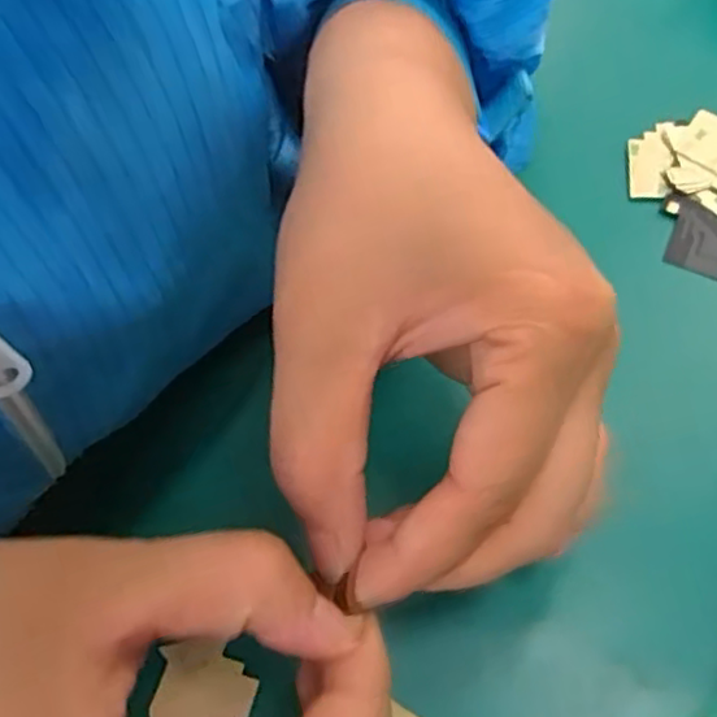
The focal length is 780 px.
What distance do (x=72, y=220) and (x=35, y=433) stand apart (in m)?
0.056

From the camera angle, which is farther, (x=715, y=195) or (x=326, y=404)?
(x=715, y=195)

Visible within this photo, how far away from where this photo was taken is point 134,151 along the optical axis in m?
0.190

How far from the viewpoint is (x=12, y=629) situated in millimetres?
150

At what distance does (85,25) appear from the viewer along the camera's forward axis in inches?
6.98

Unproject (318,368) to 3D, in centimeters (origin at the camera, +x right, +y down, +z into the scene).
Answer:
(-0.8, 0.3, 17.8)

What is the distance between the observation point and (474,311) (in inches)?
6.44

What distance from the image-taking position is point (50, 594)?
0.156 meters

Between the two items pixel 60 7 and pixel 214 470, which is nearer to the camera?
pixel 60 7

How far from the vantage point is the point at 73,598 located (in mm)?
156

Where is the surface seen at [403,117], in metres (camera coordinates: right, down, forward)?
(0.011, -0.053, 0.184)

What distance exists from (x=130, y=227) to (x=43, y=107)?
0.030 meters

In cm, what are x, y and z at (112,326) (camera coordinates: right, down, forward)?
(-5.7, -0.6, 20.1)

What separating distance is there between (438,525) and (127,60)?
0.385 ft

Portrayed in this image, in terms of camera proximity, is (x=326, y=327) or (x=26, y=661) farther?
(x=326, y=327)

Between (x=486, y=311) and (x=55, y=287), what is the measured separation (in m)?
0.095

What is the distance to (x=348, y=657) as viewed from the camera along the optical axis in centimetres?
16.5

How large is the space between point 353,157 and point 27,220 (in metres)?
0.070

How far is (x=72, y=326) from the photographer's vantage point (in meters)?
0.193

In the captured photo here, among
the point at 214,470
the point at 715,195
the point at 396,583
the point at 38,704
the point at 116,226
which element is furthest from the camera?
the point at 715,195

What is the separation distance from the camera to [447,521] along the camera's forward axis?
0.551 feet

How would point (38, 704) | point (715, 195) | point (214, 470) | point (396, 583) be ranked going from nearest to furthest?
point (38, 704)
point (396, 583)
point (214, 470)
point (715, 195)

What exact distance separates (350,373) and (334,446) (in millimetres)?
17
